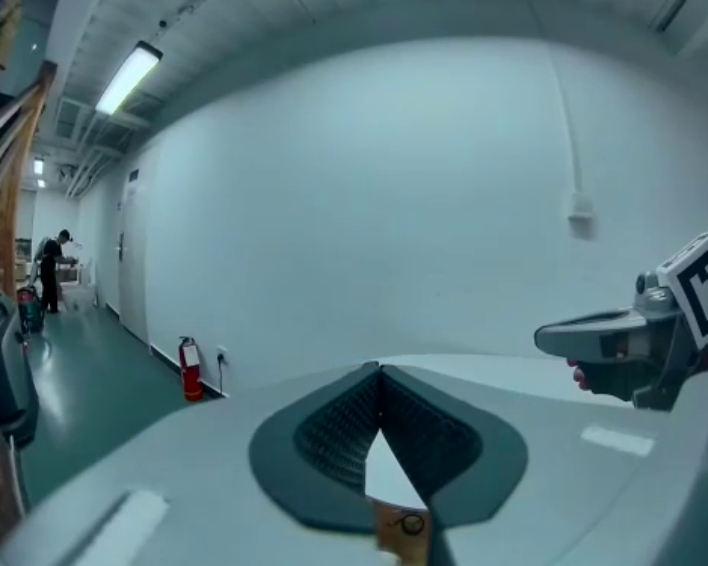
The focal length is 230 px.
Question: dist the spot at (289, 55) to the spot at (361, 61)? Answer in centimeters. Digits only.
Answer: 59.6

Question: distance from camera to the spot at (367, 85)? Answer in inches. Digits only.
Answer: 34.3

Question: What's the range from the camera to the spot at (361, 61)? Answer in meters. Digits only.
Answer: 0.867

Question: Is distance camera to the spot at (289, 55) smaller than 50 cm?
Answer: no

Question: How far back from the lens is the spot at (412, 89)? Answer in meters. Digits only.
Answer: 0.794

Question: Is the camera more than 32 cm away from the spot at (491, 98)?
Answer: yes

